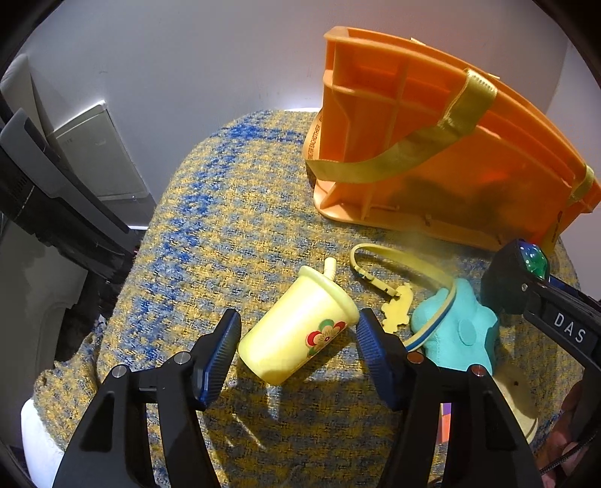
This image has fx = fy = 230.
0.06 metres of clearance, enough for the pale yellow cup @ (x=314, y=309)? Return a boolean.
True
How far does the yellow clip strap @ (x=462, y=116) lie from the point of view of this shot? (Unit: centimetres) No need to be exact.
The camera is 8 centimetres from the yellow clip strap @ (x=462, y=116).
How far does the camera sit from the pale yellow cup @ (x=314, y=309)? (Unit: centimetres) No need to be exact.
Somewhere near 10 centimetres.
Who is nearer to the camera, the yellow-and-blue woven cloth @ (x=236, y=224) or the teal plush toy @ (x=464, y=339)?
Looks like the teal plush toy.
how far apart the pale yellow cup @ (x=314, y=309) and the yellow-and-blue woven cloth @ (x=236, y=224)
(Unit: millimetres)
About 110 millimetres apart.
